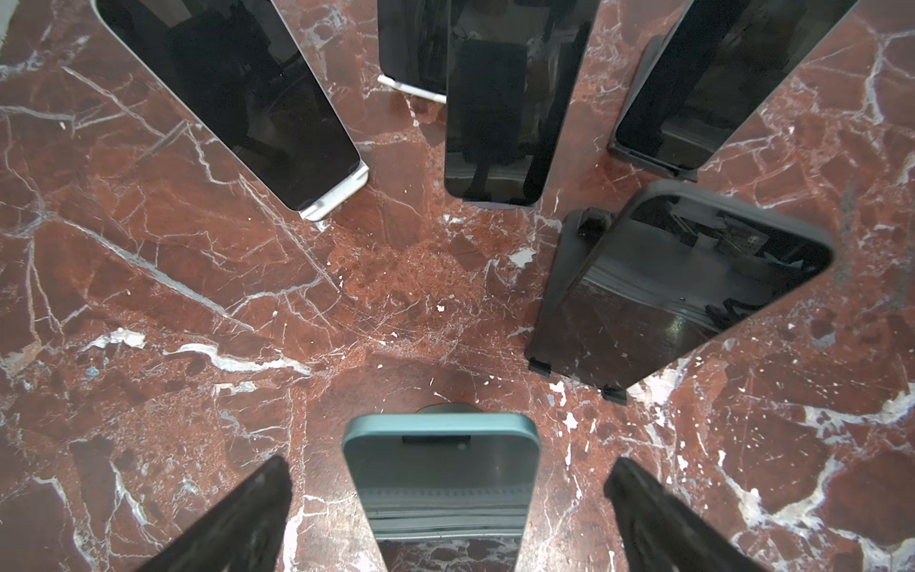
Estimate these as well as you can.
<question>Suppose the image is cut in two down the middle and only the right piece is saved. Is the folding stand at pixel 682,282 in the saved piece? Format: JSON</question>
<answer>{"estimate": "yes"}</answer>
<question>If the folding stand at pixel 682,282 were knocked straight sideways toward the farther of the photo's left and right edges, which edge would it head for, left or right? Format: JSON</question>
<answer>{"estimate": "left"}</answer>
